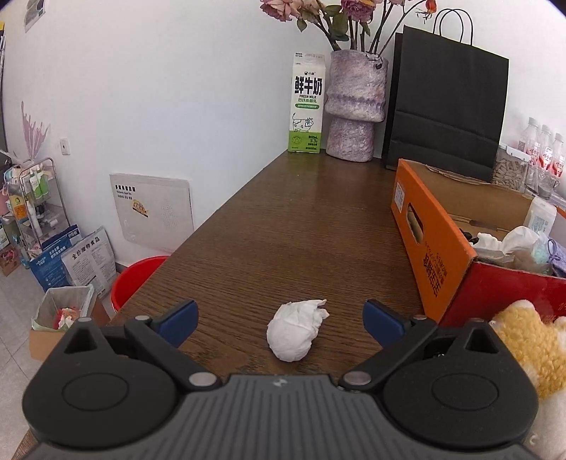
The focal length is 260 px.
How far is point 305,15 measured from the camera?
36.4cm

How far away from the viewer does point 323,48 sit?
0.513m

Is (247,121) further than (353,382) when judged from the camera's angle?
Yes

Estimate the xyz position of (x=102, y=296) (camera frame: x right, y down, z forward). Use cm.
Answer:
(-89.4, 30.0, 108.1)

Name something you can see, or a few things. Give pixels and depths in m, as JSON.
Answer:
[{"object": "crumpled tissue", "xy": [294, 331], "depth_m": 0.144}, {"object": "table", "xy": [283, 219], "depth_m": 0.300}]

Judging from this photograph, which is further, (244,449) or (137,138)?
(137,138)

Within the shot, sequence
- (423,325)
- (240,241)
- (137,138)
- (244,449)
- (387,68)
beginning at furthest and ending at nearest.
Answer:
(137,138) → (387,68) → (240,241) → (423,325) → (244,449)

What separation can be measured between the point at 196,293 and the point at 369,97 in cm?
47.3

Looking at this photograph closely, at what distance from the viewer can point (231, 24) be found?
528mm

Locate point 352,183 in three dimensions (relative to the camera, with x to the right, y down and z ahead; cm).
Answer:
(11.6, -8.6, 41.3)

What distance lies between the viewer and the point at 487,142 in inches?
16.01

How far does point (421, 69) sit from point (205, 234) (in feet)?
1.660

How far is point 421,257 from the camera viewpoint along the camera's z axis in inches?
8.04

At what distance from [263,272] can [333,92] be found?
0.429 meters

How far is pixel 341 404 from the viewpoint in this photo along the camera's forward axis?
4.9 centimetres

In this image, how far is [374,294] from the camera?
7.89 inches

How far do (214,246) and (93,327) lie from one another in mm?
176

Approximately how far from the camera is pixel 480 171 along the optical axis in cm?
44.0
